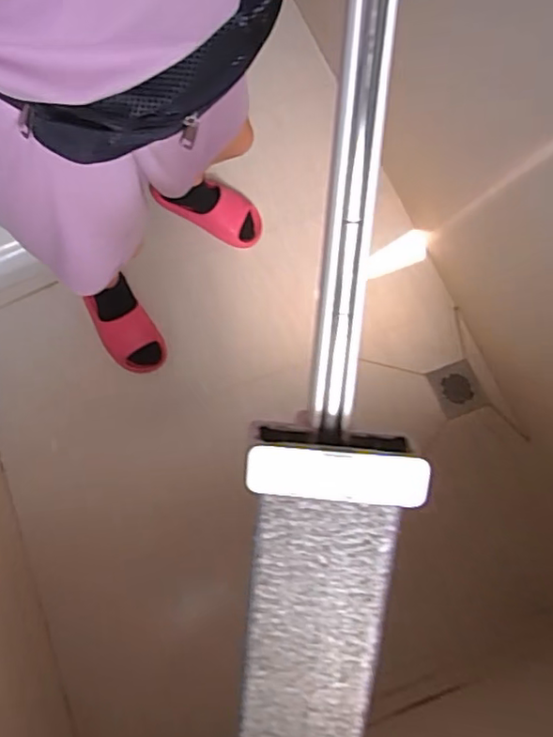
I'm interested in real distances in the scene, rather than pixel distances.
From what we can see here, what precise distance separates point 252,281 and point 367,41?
93.0 centimetres

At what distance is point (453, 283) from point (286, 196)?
39.9 cm

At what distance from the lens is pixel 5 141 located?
0.394 meters

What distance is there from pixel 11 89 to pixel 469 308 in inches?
48.69

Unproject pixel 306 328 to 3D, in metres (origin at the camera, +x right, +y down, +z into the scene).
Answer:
(0.037, -0.106, 1.278)

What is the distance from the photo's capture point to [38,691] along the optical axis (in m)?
1.084

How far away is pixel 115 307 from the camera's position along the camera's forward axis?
1.168 m

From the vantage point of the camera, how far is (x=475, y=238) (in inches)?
52.55

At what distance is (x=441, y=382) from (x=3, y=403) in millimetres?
899

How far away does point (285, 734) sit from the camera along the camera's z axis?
1.928ft

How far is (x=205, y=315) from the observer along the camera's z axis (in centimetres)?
130.4

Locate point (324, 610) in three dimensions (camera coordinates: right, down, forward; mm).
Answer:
(23, 177, 535)

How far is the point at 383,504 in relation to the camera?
19.27 inches

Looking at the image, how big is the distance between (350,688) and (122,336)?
2.550ft

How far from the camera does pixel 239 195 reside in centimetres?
127.4

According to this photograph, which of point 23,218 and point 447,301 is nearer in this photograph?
point 23,218

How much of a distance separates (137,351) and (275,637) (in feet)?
2.461

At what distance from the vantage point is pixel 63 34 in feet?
0.952

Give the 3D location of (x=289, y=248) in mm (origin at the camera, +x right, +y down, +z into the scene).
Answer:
(8, -279, 1305)
